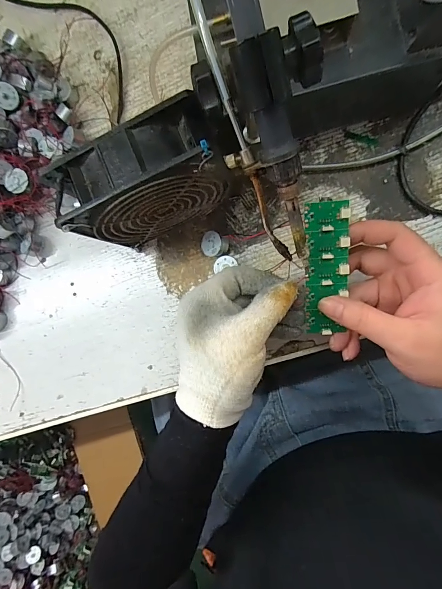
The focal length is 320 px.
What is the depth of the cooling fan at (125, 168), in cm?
26.1
